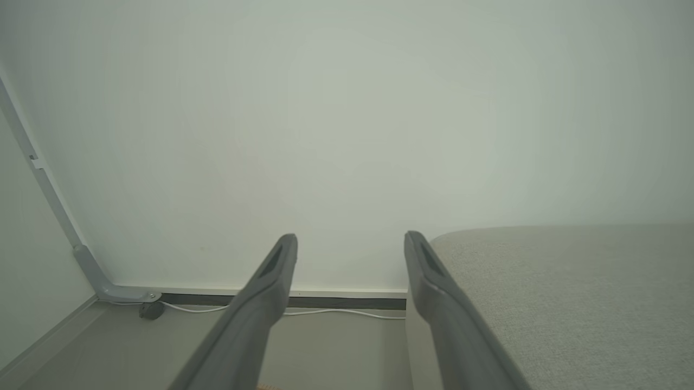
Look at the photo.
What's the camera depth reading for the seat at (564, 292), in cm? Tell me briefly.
Looks like 30.7 cm.
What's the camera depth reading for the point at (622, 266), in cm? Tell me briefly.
Looks like 33.1 cm.
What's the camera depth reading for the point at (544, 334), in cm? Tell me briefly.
Looks like 26.3 cm.
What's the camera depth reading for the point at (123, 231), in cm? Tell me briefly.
Looks like 72.9 cm.
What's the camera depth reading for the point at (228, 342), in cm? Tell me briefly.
Looks like 6.3 cm.
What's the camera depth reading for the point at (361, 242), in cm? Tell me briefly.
Looks like 68.9 cm.
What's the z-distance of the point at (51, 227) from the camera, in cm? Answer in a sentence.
I'd estimate 65.7 cm.
